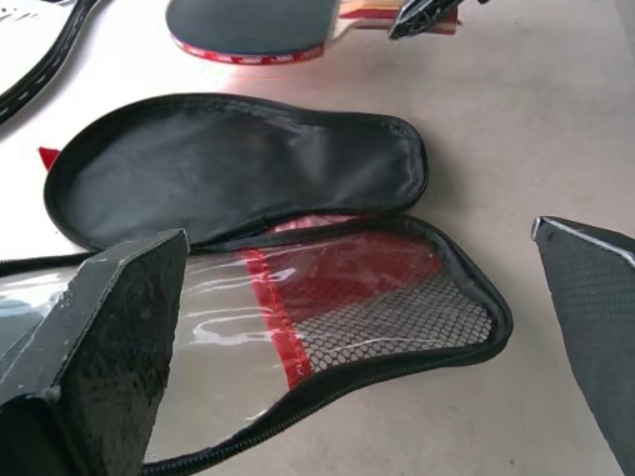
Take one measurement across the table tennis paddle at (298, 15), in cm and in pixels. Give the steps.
Real size ~ 19.2 cm
Opposite edges: (166, 15), (395, 15)
Size in pixels = 395 - 166 = 229 px
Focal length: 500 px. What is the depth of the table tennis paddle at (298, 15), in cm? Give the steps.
Depth = focal length * real size / size in pixels = 500 * 19.2 / 229 = 41.9 cm
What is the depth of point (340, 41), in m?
0.460
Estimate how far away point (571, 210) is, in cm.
30.1
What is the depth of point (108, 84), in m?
0.444
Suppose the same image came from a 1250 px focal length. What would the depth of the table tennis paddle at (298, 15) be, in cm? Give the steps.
Depth = focal length * real size / size in pixels = 1250 * 19.2 / 229 = 104.8 cm
